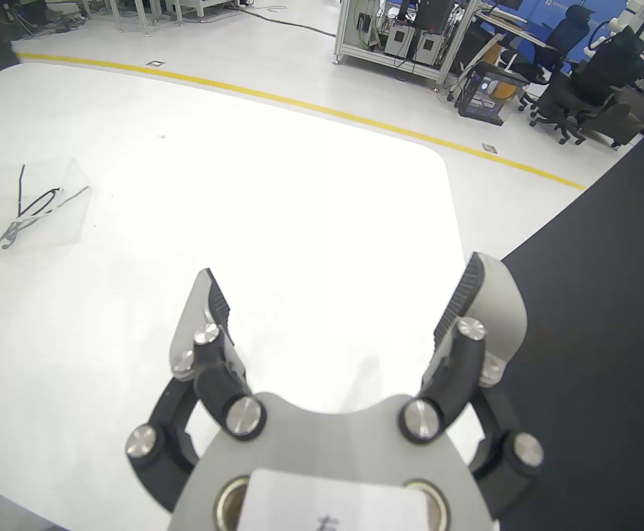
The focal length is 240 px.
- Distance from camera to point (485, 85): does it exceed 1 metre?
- Yes
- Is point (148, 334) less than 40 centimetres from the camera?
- Yes
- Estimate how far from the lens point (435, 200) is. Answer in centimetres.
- Looks like 39.2 centimetres.
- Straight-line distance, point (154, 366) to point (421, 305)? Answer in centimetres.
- I'd say 26.7 centimetres.
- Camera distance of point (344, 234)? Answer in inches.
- About 12.3 inches.
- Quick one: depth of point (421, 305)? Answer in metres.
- The depth is 0.275 metres.
